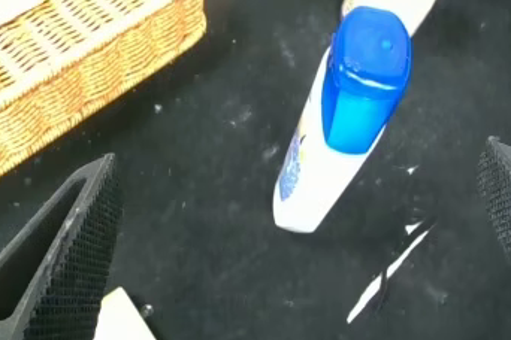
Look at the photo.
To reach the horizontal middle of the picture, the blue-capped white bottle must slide left.
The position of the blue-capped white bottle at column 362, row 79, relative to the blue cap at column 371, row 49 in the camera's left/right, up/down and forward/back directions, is 0.5 centimetres left, 1.3 centimetres down and 0.5 centimetres back.
